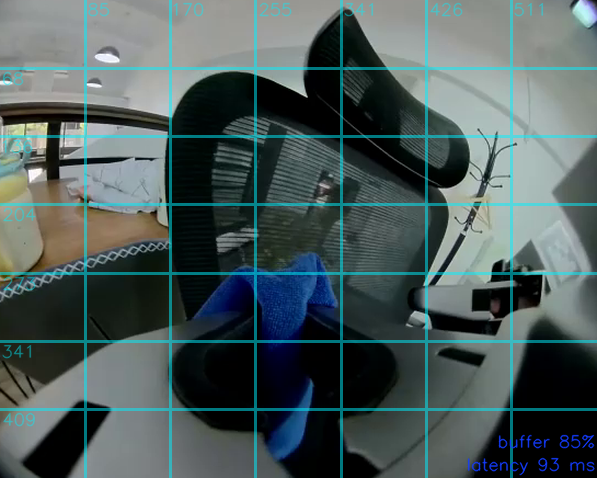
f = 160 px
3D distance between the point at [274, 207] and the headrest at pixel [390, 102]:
222 millimeters.
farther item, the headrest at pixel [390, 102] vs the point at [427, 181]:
The point at [427, 181].
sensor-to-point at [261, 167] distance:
146 millimeters.
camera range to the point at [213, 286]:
146 millimeters.
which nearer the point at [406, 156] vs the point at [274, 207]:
The point at [274, 207].
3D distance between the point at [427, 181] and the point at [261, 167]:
294 millimeters.
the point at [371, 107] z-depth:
161 millimeters.
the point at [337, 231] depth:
220 millimeters.
